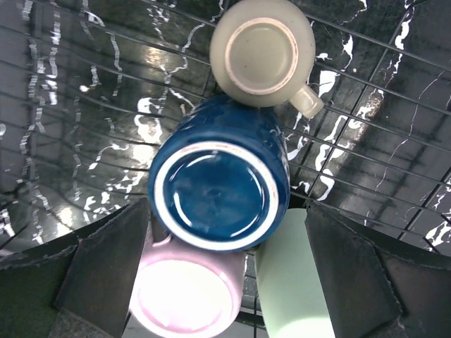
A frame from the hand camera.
> After trading the spots of the pink cup seen at column 187, row 293 and the beige cup seen at column 262, row 46, which way would the beige cup seen at column 262, row 46 have moved in the picture, right or left?
left
> To switch this shot from landscape to portrait, suppose you rotate it a quarter turn to the left, counterclockwise. Would the beige cup seen at column 262, row 46 then sit below or above the pink cup seen at column 187, row 293?
above
